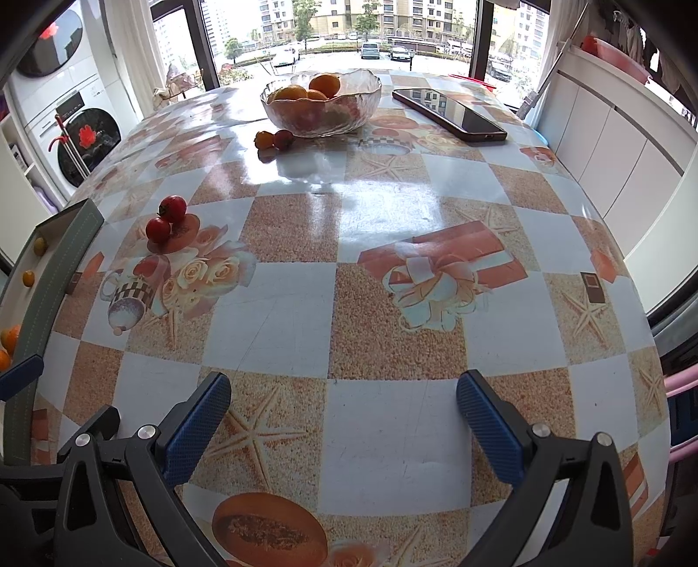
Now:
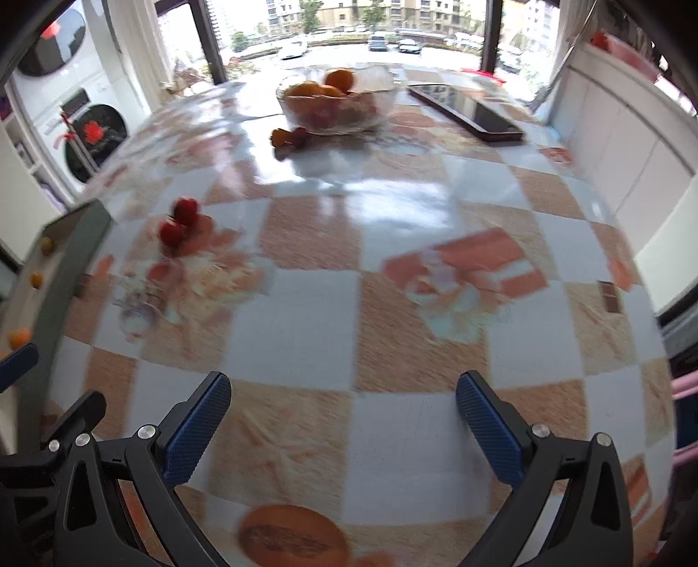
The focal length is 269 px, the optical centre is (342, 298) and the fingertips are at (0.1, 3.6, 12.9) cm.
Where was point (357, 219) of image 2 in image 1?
[337, 215]
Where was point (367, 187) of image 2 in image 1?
[348, 186]
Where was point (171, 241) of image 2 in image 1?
[159, 238]
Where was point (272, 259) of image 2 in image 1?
[254, 254]
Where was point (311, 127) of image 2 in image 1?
[295, 130]
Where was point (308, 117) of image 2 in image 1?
[293, 120]
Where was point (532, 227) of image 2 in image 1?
[512, 221]
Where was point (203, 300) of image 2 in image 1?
[187, 293]
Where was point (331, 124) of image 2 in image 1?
[315, 126]
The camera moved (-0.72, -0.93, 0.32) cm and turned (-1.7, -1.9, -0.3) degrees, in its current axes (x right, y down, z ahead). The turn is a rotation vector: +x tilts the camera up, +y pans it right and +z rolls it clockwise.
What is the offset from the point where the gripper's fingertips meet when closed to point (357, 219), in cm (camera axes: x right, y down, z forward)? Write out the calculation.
In image 1: (337, 215)
Lens distortion: small
Without the rotation = (337, 215) rotated by (1.7, 1.9, 0.3) degrees = (346, 206)
Shift in y = 206 - 219 = -13 px
Pixels from centre = 206 - 298 = -92 px
Depth = (focal length · move down - pixels from centre · move ahead) / shift = (269 · (-0.93) - (-92) · 0.32) / (-13) = (-250.17 - (-29.44)) / (-13) = -220.73 / (-13) = 17.0 cm
Right of the camera = (x - centre x) · depth / focal length = (357 - 342) · 17.0 / 269 = 0.9 cm
Down from the camera = (y - centre y) · depth / focal length = (219 - 298) · 17.0 / 269 = -5.0 cm
From the fingertips = (right, down, depth) - fingertips = (0.9, -5.0, 17.0) - (0.1, 3.6, 12.9) = (0.8, -8.6, 4.1) cm
Is that point where the fingertips would close? no
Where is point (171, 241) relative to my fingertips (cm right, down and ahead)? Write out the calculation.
In image 1: (159, 238)
Lens distortion: too large to triangulate
Depth by eye ≈ 16.1 cm
Right of the camera ≈ -12.3 cm
Down from the camera ≈ -4.1 cm
From the fingertips = (right, down, depth) - fingertips = (-12.3, -4.1, 16.1) - (0.1, 3.6, 12.9) = (-12.4, -7.7, 3.2) cm
Is that point where the fingertips would close? no
